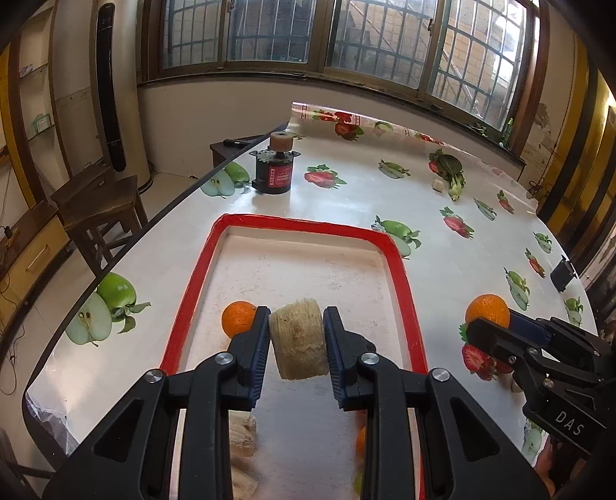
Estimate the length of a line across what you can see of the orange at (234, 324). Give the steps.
True size: about 3.2 cm
Endpoints: (230, 338), (243, 300)
Apparent size = sqrt((243 - 230)^2 + (338 - 300)^2) = 40 px
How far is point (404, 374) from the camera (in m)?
0.071
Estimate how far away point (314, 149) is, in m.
0.501
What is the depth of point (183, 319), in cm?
17.4
